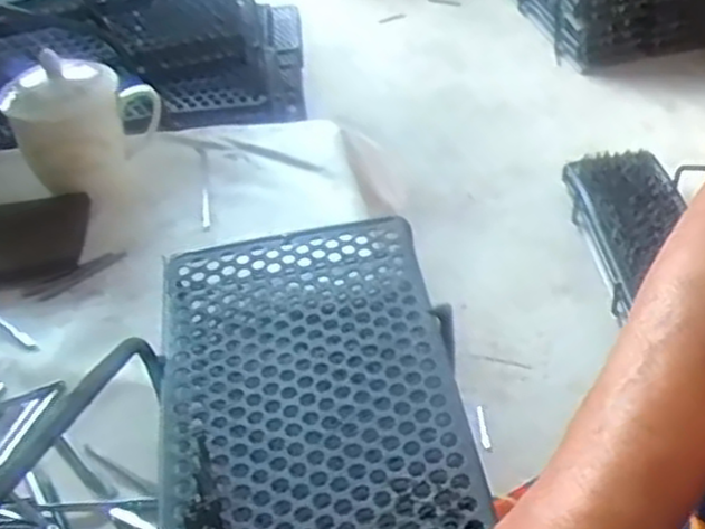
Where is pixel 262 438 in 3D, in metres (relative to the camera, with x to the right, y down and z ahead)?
(-0.043, 0.084, 0.426)

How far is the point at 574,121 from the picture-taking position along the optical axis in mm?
1770

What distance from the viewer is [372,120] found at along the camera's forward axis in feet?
6.137

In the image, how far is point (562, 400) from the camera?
47.99 inches

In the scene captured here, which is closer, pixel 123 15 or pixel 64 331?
pixel 64 331

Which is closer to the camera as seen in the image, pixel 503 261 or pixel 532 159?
pixel 503 261

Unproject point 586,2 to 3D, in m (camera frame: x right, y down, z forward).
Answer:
(0.483, -0.541, 1.826)

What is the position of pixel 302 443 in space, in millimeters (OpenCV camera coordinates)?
(-24, 85, 421)

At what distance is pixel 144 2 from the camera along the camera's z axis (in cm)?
78.7

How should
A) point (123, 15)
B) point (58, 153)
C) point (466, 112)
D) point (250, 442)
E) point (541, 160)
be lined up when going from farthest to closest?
point (466, 112) → point (541, 160) → point (123, 15) → point (58, 153) → point (250, 442)

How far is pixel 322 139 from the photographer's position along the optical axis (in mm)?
739

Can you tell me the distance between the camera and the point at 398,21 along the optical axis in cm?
229.1

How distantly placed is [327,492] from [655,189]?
1153 millimetres

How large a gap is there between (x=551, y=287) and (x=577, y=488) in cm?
112.3

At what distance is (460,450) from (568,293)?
101.7 cm

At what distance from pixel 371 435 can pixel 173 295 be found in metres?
0.158

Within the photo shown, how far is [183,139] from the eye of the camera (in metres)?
0.767

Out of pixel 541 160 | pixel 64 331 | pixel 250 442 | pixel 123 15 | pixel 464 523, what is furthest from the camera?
pixel 541 160

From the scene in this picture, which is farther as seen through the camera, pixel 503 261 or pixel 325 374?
pixel 503 261

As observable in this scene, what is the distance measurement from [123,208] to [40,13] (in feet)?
0.683

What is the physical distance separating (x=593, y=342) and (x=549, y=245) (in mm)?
233

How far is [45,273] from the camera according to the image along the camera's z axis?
640 mm

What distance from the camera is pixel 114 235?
67.0cm
